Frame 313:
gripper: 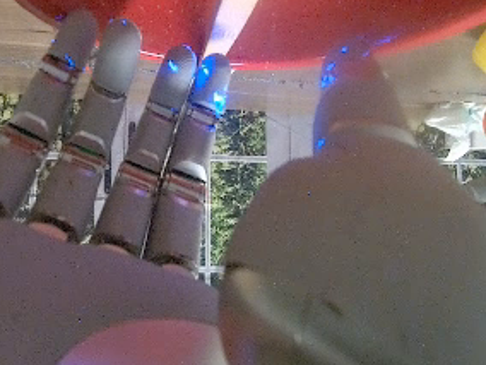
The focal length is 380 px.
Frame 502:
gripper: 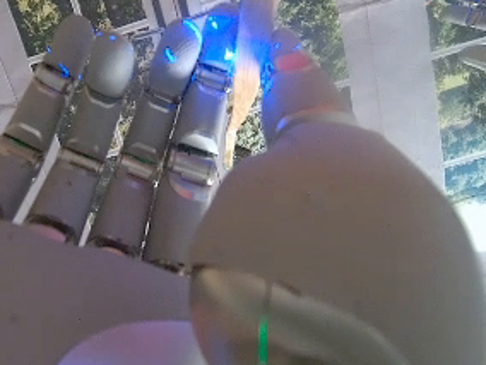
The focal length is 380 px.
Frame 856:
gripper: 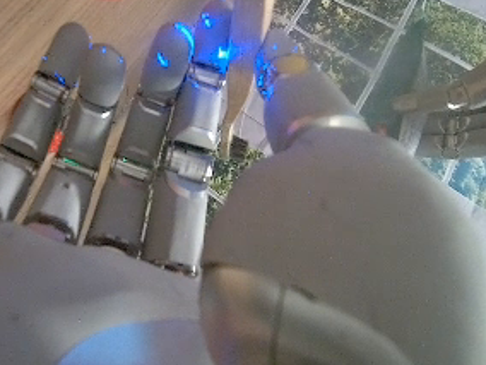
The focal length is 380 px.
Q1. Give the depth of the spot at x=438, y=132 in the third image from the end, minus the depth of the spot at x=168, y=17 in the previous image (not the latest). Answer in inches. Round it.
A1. 8 inches

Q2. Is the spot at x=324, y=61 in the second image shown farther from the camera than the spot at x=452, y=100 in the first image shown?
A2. yes

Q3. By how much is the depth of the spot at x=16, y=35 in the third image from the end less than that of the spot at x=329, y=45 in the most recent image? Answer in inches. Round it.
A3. 21 inches

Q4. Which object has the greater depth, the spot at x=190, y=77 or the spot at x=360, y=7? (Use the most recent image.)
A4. the spot at x=360, y=7

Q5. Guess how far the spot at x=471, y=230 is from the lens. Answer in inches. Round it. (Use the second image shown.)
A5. 35 inches

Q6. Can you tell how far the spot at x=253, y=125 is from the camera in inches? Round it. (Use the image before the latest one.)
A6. 29 inches

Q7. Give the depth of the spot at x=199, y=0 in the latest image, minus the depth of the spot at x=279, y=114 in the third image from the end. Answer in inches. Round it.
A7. -13 inches

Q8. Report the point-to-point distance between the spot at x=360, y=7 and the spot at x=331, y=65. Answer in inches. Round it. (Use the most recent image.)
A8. 7 inches

